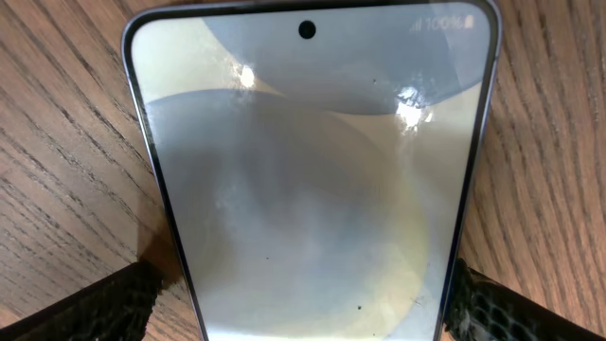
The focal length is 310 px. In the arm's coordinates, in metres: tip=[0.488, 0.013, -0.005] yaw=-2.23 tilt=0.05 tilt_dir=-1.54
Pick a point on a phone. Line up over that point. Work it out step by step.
Phone: pixel (312, 100)
Spot straight below the gripper: (301, 280)
Gap right in the picture ≈ 0.003 m
Gap up in the picture ≈ 0.055 m
Picture right, in the arm's axes = (cos(yaw), sin(yaw)) = (cos(-2.23), sin(-2.23)) = (-0.612, -0.790)
Picture up, in the arm's axes = (-sin(yaw), cos(yaw)) = (0.790, -0.612)
Move = gap right × picture right + gap up × picture up = 0.003 × (-0.612, -0.790) + 0.055 × (0.790, -0.612) = (0.042, -0.036) m
Goal = tip + move = (0.488, 0.013) + (0.042, -0.036) = (0.530, -0.023) m
Distance to move = √(0.042² + (-0.036)²) = 0.055 m
Lined up to begin with (within 0.02 m)? 0.055 ≥ 0.02, so no
